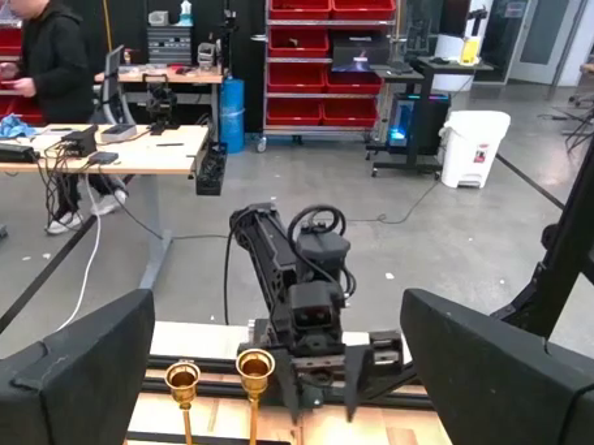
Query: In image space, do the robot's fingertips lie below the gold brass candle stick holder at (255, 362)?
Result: No.
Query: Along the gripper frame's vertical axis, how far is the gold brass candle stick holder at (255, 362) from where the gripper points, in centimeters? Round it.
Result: Move 24 cm down.
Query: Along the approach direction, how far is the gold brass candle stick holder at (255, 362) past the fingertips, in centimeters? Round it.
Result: Something like 31 cm.
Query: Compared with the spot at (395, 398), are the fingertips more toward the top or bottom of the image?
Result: The fingertips are closer to the top edge than the spot at (395, 398).
